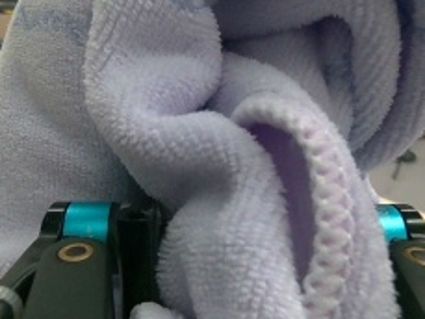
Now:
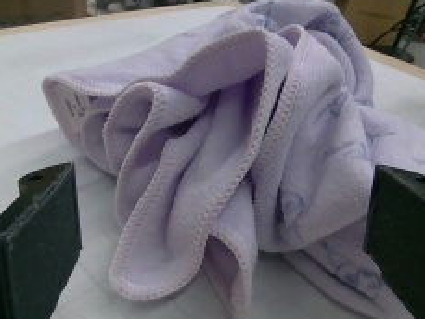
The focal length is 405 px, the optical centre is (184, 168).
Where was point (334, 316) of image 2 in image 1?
out of view
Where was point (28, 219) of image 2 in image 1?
on the gripper
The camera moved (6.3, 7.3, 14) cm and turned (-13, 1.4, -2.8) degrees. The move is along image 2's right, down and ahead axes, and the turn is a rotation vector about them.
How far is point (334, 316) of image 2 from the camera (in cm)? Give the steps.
Same point in image 1: out of view, so can't triangulate
Estimated depth ≈ 17.2 cm
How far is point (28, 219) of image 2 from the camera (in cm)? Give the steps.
Same point in image 1: it moves with the camera, so can't triangulate
Estimated depth ≈ 7.3 cm
